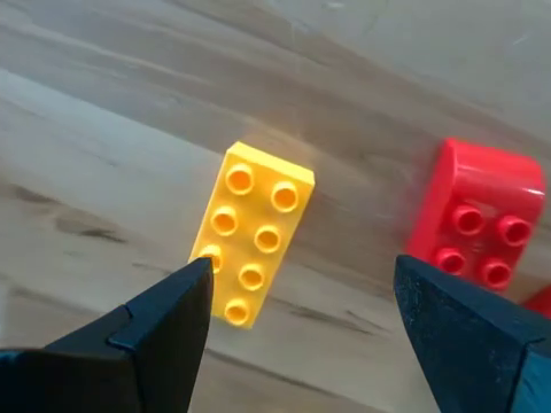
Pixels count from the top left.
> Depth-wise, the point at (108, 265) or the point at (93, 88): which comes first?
The point at (93, 88)
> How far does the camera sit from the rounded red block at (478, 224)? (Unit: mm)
Around 125 mm
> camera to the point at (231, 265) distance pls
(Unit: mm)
Around 136 mm
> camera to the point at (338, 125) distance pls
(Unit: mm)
Around 140 mm
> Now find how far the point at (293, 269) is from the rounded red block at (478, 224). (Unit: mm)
Around 72 mm
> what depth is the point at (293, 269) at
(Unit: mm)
Around 159 mm
